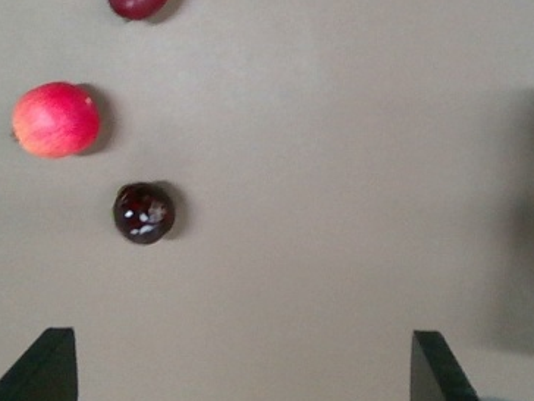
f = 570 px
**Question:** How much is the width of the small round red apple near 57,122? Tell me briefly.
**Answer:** About 79 millimetres.

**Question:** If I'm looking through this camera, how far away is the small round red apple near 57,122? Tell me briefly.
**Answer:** 536 millimetres or so.

